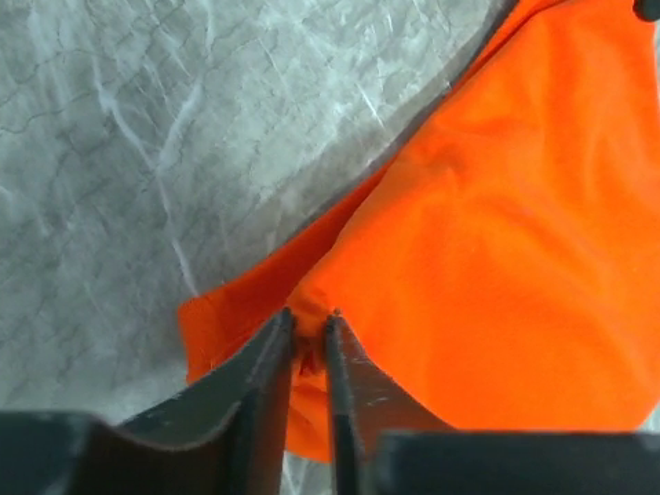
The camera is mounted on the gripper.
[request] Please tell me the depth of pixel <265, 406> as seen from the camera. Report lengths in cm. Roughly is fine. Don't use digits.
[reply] nine centimetres
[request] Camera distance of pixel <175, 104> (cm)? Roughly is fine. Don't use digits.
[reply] sixteen centimetres
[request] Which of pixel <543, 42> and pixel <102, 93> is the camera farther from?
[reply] pixel <543, 42>
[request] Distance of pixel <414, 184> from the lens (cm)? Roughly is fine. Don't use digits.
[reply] seventeen centimetres
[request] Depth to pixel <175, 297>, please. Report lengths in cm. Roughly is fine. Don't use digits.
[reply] seventeen centimetres
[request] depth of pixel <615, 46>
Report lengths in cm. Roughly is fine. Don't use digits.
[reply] twenty-two centimetres
